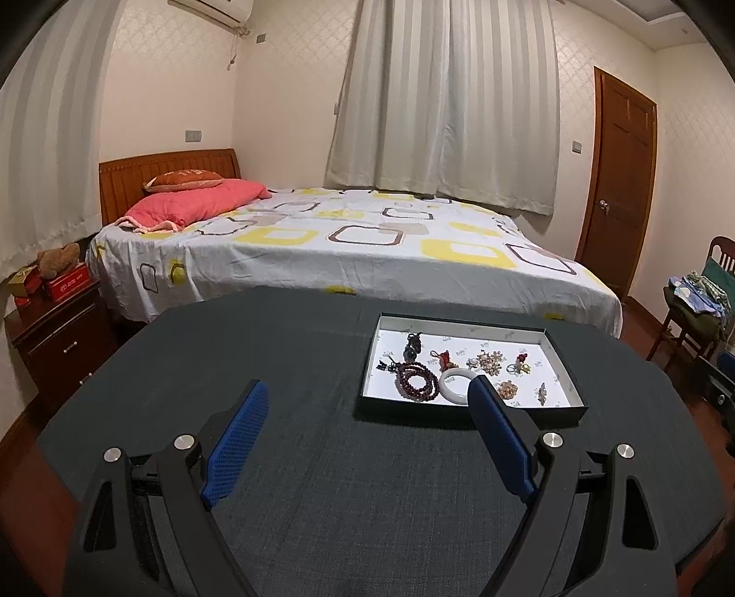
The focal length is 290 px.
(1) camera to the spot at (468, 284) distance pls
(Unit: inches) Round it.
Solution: 26 in.
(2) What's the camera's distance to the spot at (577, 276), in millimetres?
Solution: 685 mm.
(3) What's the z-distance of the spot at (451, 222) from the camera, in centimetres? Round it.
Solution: 118 cm.
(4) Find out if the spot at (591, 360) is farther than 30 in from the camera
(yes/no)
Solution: No.
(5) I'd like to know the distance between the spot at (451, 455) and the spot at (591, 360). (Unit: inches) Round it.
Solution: 16 in.
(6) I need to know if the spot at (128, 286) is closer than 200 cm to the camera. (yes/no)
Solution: Yes.
